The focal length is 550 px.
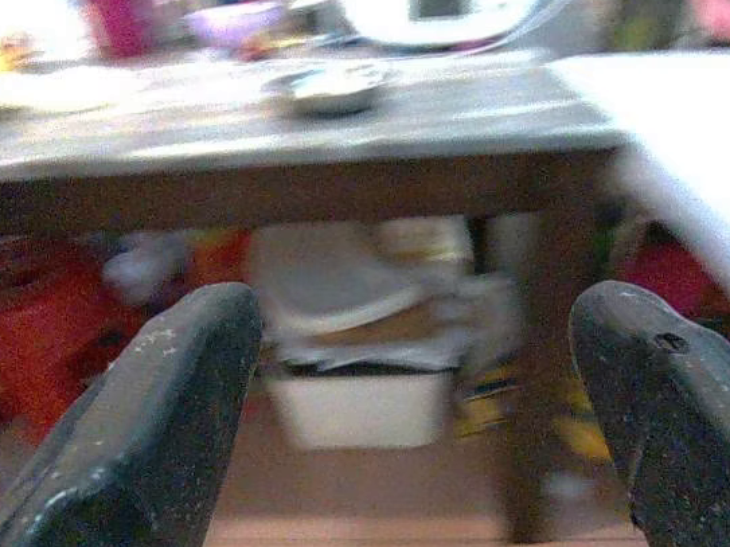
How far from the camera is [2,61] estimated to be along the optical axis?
819 millimetres

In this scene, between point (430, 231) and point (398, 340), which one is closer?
point (398, 340)

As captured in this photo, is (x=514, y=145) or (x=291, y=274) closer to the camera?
(x=514, y=145)

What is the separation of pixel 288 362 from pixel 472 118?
542 mm

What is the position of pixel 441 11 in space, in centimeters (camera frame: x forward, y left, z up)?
(78.8, -11.0, 37.6)

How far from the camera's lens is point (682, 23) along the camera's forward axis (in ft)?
2.484

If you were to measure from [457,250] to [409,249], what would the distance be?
9.3 centimetres

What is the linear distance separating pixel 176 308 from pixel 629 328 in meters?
0.068

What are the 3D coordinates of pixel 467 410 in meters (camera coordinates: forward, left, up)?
(1.005, -0.189, -0.254)

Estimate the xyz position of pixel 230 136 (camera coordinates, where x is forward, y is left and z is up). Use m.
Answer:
(0.527, 0.127, 0.130)

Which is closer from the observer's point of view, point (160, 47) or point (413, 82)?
point (413, 82)

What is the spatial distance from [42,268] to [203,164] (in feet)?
1.732

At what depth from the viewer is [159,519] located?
6.4 centimetres

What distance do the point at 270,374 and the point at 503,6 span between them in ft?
2.201

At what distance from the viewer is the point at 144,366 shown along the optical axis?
0.226 ft

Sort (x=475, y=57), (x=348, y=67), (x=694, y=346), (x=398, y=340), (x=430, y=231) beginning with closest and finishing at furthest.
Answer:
(x=694, y=346) < (x=348, y=67) < (x=475, y=57) < (x=398, y=340) < (x=430, y=231)

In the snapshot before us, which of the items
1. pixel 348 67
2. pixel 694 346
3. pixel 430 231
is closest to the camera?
pixel 694 346

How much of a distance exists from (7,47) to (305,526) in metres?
0.887

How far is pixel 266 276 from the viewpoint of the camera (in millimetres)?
1019

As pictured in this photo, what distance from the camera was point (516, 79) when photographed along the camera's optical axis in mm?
639

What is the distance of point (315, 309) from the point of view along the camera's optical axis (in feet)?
3.068

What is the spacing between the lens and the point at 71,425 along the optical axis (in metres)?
0.062

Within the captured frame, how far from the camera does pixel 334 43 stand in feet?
2.922
